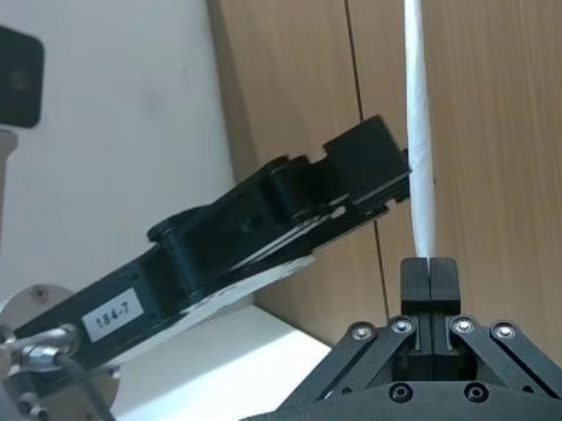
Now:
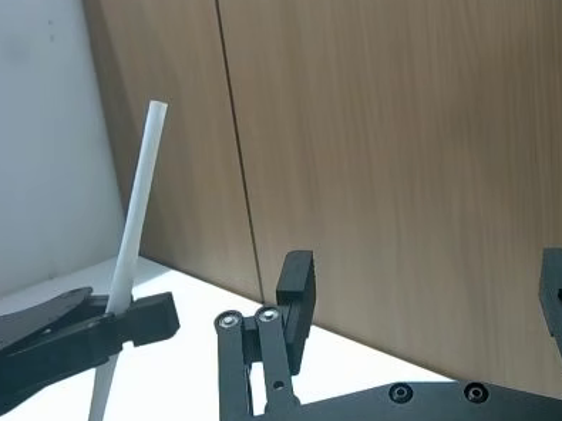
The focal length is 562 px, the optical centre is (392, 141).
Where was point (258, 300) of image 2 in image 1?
hidden
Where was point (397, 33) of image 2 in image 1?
out of view
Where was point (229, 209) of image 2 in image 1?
[360, 272]
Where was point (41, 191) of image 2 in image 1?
hidden
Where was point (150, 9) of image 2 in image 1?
[281, 58]
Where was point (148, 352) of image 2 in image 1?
out of view
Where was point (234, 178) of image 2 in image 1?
[366, 239]
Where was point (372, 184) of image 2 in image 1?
[534, 261]
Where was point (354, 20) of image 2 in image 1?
[518, 71]
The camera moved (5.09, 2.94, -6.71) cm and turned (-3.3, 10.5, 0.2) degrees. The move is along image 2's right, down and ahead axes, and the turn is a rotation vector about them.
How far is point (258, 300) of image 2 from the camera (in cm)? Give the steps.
Match in image 1: hidden, so can't triangulate
Estimated depth ≈ 72.7 cm
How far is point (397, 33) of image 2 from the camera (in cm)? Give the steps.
Match in image 1: out of view, so can't triangulate
Estimated depth ≈ 48.2 cm
